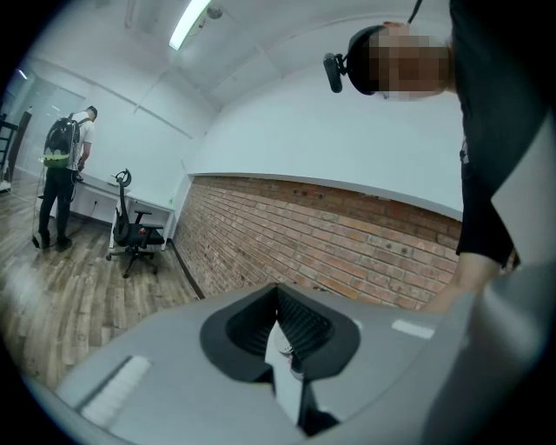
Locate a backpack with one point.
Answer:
(61, 140)

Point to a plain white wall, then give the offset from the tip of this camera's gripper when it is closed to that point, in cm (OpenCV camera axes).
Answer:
(304,130), offset (18.7, -70.0, 69.6)

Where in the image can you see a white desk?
(100, 185)

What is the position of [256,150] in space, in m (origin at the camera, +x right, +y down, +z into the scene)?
(-0.173, -0.616, 1.042)

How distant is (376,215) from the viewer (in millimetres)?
587

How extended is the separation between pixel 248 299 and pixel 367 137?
0.865m

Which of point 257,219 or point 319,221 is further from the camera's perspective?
point 257,219

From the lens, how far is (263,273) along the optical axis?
87.4 cm

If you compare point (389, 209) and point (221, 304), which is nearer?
point (221, 304)

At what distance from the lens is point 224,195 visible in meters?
1.394

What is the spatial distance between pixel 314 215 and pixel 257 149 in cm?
75.9

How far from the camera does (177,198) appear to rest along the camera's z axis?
2115mm

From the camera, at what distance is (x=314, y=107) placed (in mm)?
808

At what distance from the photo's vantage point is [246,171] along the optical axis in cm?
103.9

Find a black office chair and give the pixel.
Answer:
[135, 233]

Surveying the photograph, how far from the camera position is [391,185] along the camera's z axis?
461 mm

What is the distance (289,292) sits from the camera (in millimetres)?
90

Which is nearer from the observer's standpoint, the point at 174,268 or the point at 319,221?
the point at 319,221

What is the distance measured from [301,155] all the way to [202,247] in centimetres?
139.3

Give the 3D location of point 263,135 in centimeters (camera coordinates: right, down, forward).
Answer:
(-11.9, -78.5, 105.2)

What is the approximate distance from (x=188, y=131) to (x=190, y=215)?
1.682 m
